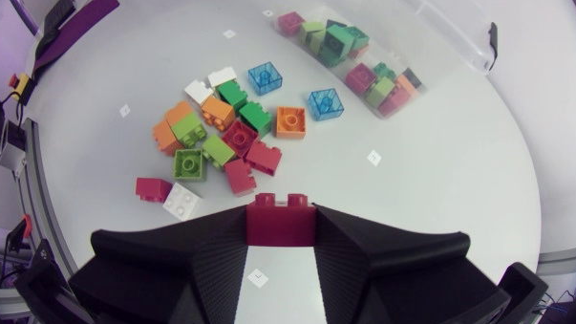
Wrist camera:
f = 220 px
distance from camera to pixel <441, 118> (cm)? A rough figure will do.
It's about 29 cm away.
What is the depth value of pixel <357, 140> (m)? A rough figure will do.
Roughly 0.26 m.
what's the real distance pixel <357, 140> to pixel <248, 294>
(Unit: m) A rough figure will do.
Around 0.22 m.
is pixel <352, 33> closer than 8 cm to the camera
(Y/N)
N.
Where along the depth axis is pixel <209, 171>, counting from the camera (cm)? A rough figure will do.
Roughly 23 cm.
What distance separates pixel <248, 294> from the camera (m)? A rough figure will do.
Estimated at 0.20 m.
